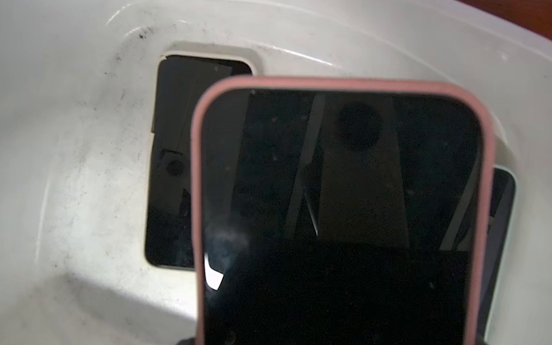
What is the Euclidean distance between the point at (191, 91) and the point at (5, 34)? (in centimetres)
10.5 cm.

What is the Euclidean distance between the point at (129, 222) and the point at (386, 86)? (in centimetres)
24.2 cm.

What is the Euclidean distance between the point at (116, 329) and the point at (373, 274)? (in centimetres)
25.3 cm.

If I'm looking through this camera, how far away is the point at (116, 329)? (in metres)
0.266 m.

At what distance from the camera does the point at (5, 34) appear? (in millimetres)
217 mm.

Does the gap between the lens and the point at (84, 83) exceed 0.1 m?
Yes.

